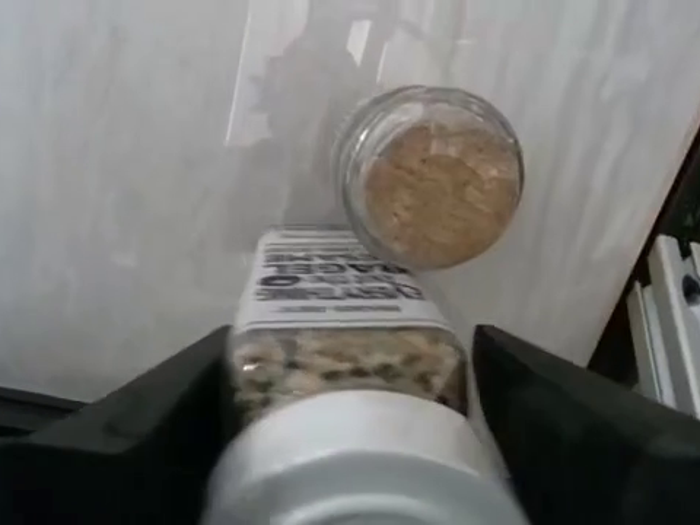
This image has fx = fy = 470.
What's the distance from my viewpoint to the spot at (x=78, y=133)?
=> approx. 14.2 cm
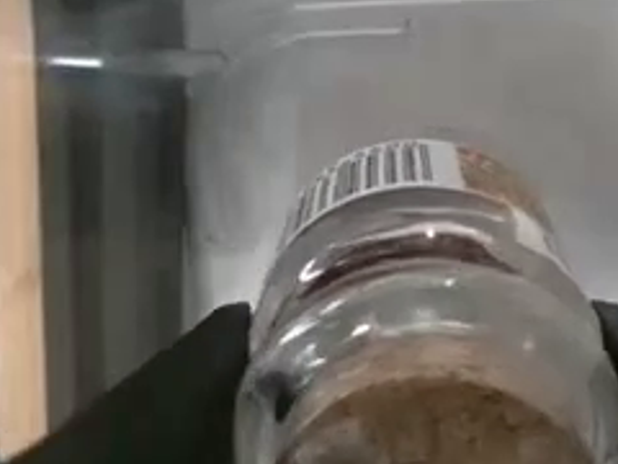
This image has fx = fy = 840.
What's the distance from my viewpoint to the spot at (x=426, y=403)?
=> approx. 6.9 cm
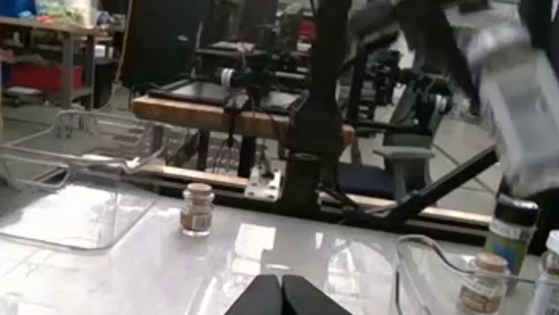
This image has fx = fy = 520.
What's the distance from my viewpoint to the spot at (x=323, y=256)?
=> approx. 62.8 cm
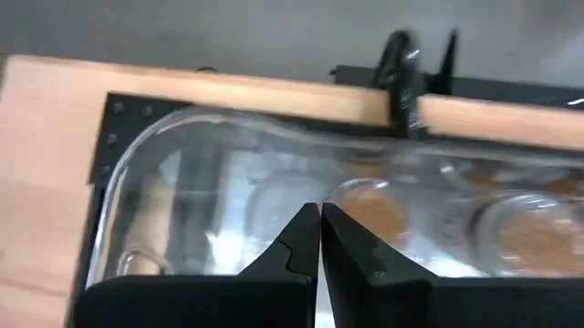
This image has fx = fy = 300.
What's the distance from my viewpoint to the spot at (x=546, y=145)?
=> approx. 16.8 cm
